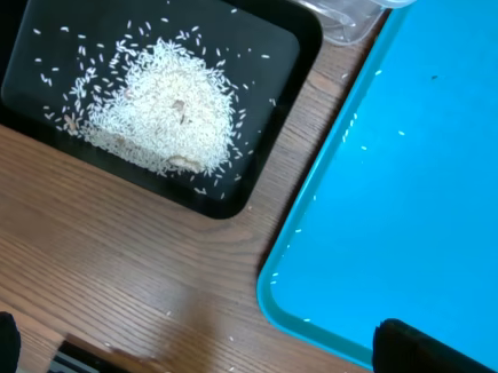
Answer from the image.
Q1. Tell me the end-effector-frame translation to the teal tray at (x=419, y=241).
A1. Right by 0.211 m / down by 0.117 m / forward by 0.230 m

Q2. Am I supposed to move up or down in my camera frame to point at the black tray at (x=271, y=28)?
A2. up

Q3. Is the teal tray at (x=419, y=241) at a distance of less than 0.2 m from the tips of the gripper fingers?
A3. No

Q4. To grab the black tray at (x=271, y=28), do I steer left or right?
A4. right

